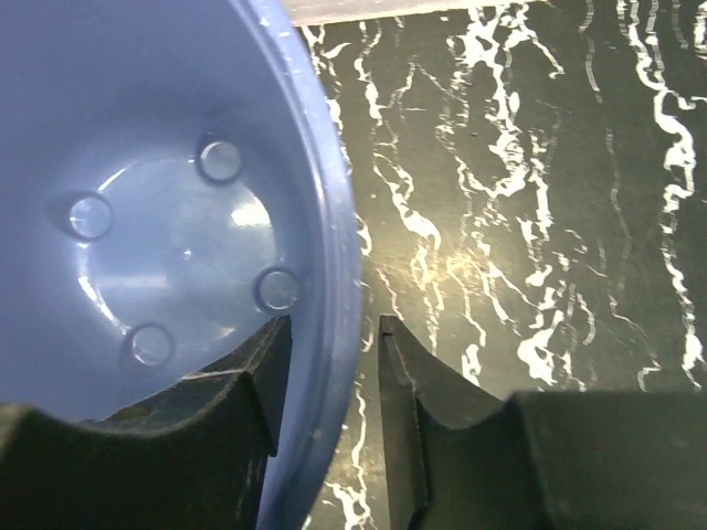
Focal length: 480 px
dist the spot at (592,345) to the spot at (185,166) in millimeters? 335 millimeters
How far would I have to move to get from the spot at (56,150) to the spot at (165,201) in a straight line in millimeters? 44 millimeters
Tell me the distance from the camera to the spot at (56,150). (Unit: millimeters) 187 millimeters
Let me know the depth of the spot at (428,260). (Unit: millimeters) 385 millimeters
